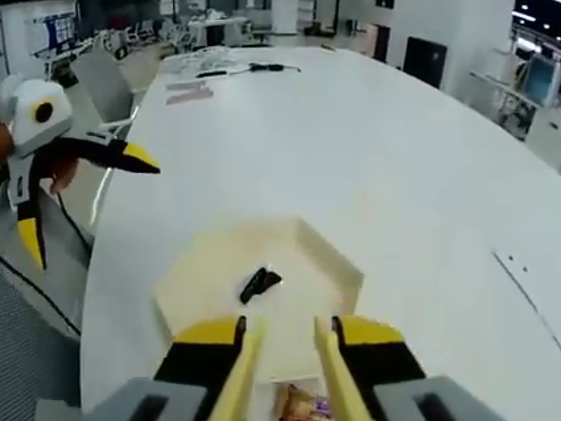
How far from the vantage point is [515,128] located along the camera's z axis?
217.8cm

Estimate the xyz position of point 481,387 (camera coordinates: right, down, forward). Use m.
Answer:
(0.214, 0.198, 0.196)

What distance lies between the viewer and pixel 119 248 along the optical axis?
336mm

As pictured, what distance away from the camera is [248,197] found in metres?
0.426

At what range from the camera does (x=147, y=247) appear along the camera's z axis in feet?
1.123

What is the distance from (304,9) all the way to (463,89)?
4734 millimetres

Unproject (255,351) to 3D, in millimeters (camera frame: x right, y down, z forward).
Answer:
(-9, 49, 86)

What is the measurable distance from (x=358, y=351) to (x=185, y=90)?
91.3 cm

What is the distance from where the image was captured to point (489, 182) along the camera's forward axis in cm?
48.2

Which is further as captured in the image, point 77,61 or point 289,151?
point 77,61

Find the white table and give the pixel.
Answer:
[442, 215]

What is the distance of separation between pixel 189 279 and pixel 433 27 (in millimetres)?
3063

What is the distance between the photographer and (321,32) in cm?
542.9

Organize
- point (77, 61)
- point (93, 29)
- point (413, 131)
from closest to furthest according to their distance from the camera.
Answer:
point (413, 131) → point (77, 61) → point (93, 29)

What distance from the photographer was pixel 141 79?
3.404 meters

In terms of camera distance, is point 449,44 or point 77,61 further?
point 449,44

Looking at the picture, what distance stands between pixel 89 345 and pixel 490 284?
20.18 inches

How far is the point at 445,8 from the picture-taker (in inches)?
70.98
